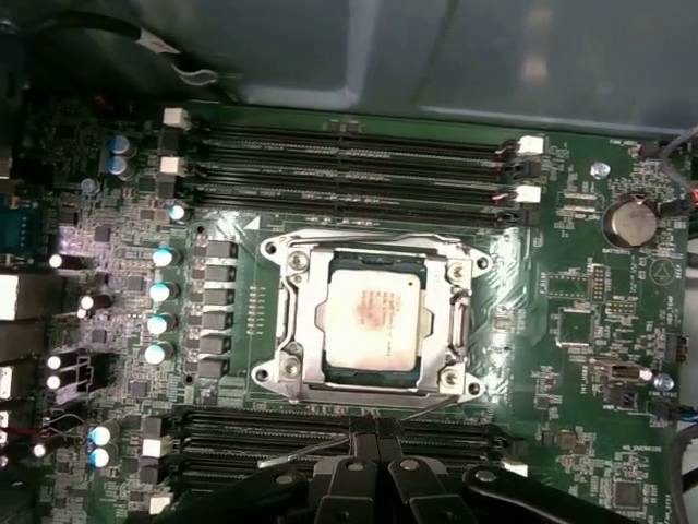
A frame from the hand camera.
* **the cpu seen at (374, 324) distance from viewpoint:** 0.184 meters
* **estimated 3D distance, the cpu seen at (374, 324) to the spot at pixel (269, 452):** 0.072 meters
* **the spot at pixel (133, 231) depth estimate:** 0.190 meters
